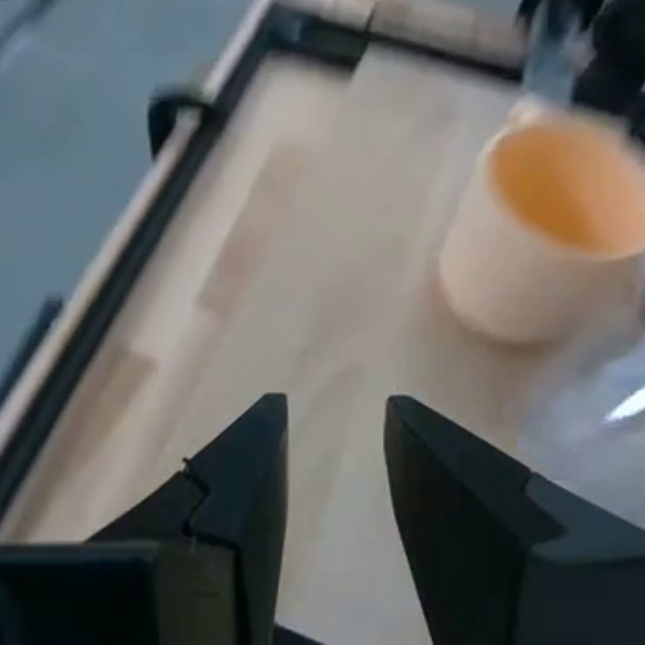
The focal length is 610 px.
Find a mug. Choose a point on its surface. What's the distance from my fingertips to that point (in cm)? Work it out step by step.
Where the fingertips would meet: at (339, 420), depth ≈ 11.0 cm
Mug: at (567, 206), depth ≈ 30.8 cm
Forward = object depth − fingertip depth = 30.8 − 11.0 = 19.8 cm
Right of the fingertips ≈ 13.5 cm
Down from the fingertips ≈ -7.4 cm
Distance = √(forward² + right² + down²) = √(19.8² + 13.5² + (-7.4)²) = 25.1 cm
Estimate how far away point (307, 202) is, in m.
0.38
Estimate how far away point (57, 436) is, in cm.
44.0
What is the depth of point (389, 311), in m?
0.34
